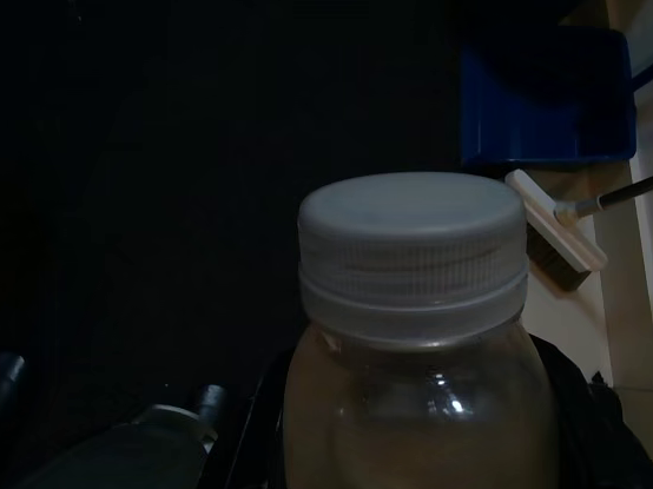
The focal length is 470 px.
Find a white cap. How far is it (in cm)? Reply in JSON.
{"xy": [409, 253], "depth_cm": 5.8}
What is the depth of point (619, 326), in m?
0.428
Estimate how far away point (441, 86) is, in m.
0.446
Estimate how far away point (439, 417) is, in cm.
6.2
